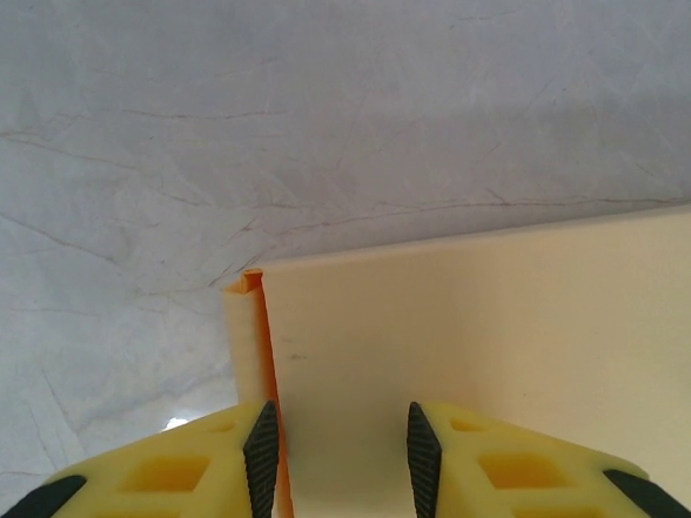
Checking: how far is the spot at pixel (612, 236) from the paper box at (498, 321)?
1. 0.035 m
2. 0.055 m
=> 1.
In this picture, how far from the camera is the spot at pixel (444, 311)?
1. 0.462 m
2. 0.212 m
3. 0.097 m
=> 3.
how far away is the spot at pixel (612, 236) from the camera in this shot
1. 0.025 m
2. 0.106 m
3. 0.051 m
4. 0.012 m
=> 2.
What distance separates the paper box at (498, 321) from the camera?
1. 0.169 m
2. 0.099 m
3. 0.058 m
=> 2.
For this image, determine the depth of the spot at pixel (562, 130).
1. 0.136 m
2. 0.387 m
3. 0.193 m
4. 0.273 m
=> 1.
